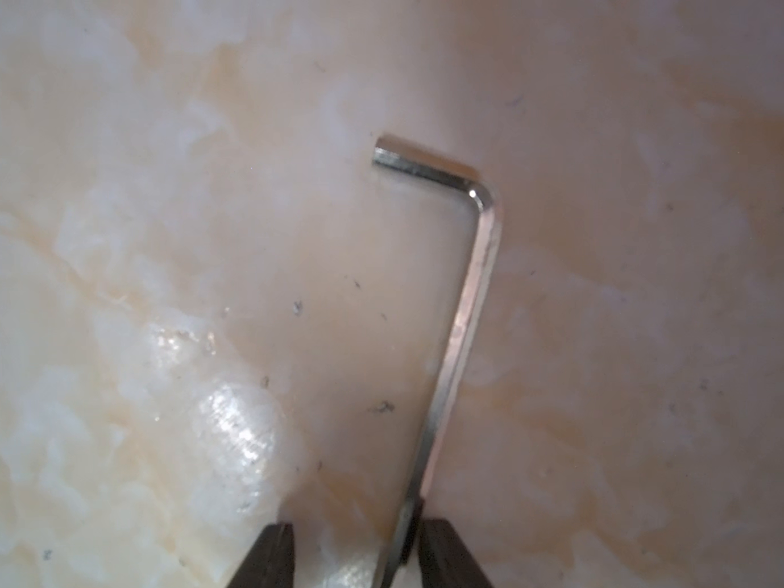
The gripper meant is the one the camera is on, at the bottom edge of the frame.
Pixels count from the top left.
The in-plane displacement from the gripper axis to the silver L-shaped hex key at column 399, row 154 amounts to 11 mm right and 84 mm up.
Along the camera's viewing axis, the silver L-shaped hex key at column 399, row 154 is 85 mm out.
